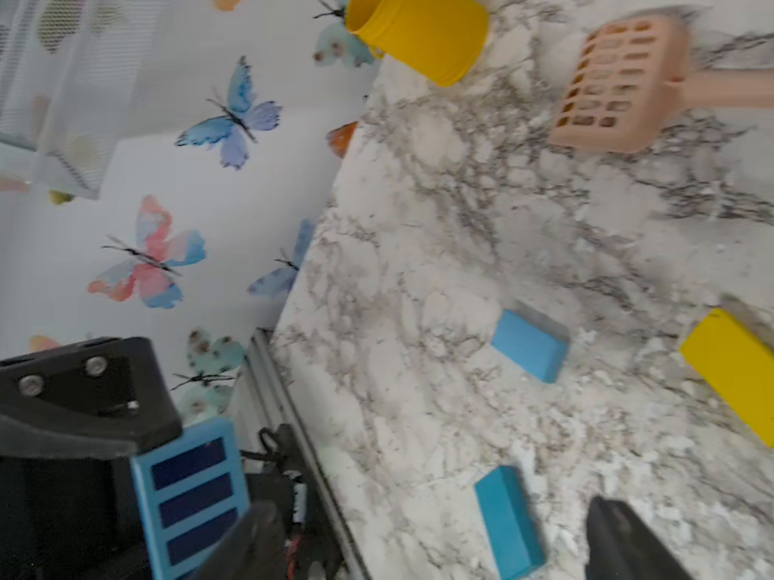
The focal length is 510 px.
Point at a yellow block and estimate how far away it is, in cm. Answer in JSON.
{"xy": [730, 356], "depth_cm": 25.8}
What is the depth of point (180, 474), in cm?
15.1
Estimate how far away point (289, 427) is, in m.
0.628
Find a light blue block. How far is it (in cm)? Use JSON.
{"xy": [522, 340], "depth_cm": 36.8}
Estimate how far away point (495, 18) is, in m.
0.519
